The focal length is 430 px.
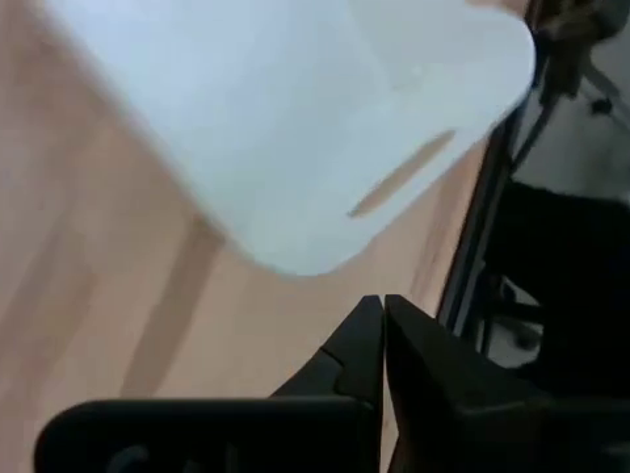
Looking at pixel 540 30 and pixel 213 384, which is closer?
pixel 213 384

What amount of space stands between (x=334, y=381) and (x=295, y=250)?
0.140m

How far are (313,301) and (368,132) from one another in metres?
0.092

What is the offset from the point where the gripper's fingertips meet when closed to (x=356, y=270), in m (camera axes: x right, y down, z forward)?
(0.005, -0.002, 0.118)

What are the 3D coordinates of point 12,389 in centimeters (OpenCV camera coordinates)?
(-11.4, 5.8, 16.7)

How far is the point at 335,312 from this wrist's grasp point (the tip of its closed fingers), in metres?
0.115

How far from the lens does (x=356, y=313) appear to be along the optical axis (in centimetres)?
9.3

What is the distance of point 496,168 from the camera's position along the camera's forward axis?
265mm

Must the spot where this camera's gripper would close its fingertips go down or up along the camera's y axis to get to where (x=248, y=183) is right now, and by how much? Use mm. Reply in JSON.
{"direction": "up", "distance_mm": 45}

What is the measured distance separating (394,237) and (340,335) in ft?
0.529

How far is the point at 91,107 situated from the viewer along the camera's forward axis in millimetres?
178

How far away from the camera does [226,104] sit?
0.644 ft

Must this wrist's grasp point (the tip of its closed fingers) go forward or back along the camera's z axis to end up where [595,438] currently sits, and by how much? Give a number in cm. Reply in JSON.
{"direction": "back", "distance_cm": 7.5}

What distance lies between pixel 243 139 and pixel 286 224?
0.043 metres

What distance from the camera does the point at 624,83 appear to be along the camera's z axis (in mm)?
1651

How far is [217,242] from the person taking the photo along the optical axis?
0.197m

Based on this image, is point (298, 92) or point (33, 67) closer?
point (33, 67)

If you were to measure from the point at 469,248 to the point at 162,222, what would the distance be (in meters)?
0.175

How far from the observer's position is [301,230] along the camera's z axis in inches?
8.00

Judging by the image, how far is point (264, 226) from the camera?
20.0 cm

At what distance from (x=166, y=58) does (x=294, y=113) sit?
0.061 metres

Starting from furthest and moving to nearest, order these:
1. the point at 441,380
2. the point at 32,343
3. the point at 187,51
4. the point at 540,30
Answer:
the point at 540,30 → the point at 187,51 → the point at 32,343 → the point at 441,380

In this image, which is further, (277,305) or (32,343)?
(277,305)

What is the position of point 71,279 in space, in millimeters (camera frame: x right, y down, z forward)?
(-97, 17, 175)

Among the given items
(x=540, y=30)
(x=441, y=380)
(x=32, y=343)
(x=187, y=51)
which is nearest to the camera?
(x=441, y=380)

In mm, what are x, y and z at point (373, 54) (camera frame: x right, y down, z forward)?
(31, -97, 225)

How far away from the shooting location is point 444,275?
0.820 feet
